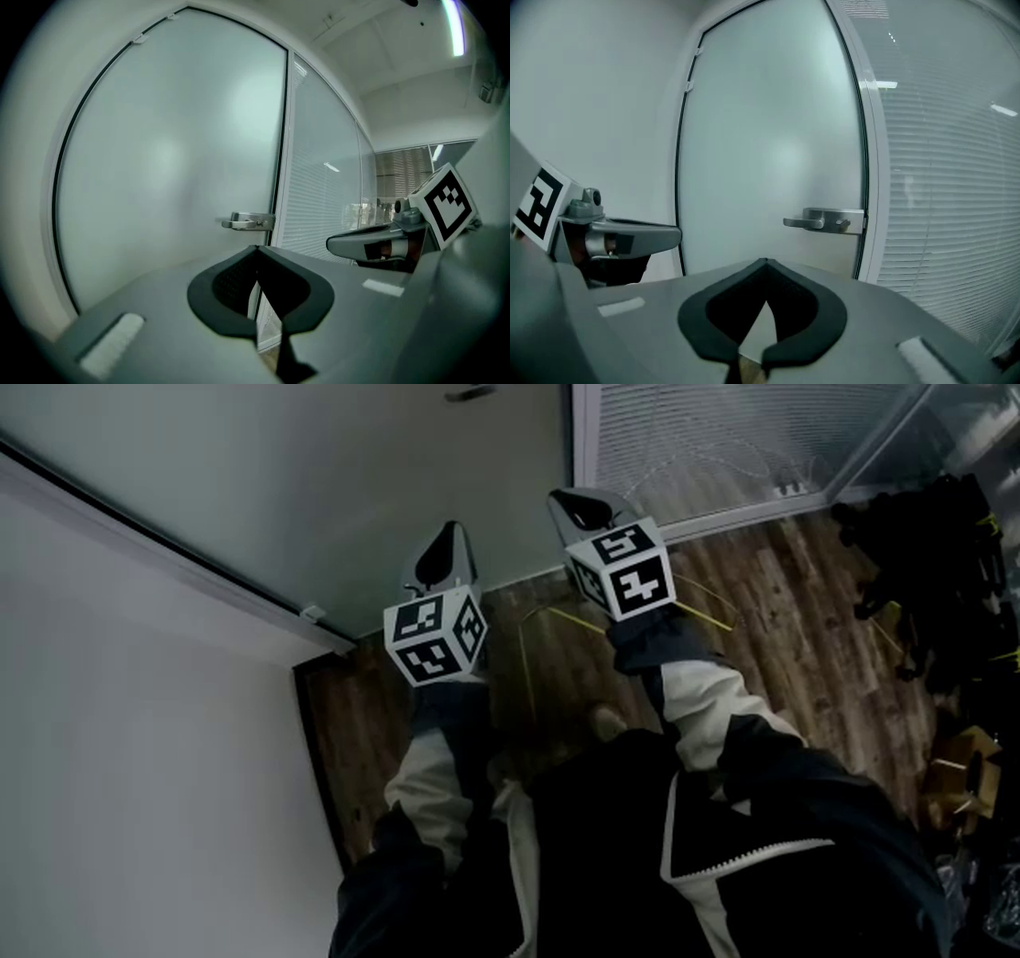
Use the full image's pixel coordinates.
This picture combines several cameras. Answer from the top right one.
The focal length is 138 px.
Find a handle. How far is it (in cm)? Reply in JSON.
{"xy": [827, 220], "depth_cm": 34.5}
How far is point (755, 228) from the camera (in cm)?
47.4
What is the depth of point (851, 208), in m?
0.330
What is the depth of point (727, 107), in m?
0.530
